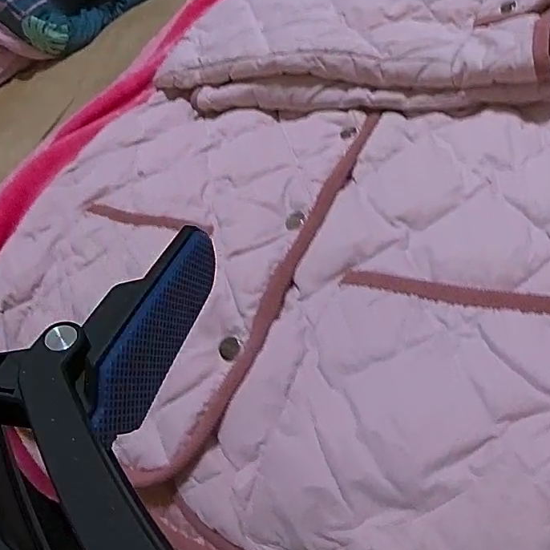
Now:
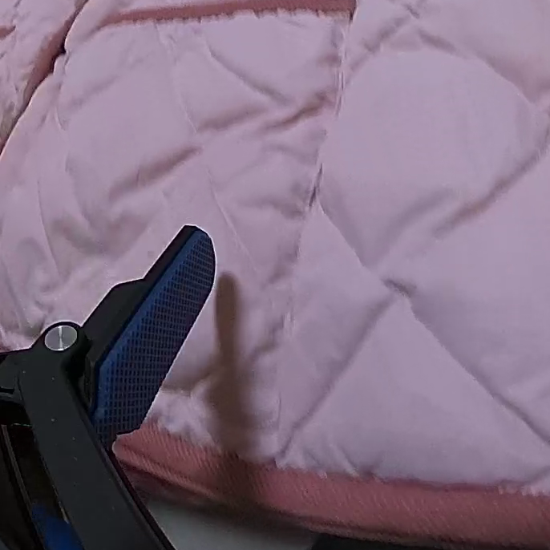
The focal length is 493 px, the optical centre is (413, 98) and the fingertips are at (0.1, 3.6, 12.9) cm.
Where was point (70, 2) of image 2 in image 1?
[281, 220]
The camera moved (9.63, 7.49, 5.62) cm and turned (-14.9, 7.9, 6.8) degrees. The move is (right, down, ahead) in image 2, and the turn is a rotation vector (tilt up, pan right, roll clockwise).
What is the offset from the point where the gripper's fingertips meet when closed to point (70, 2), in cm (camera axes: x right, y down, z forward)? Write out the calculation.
Match in image 1: (281, 220)
Lens distortion: too large to triangulate
Depth by eye ≈ 25.3 cm
Right of the camera ≈ -21.8 cm
Down from the camera ≈ -6.1 cm
Offset = (right, down, depth) − fingertips = (-21.8, -6.1, 25.3) − (0.1, 3.6, 12.9) = (-21.9, -9.7, 12.4) cm
If I closed now, would that point be between the fingertips? no
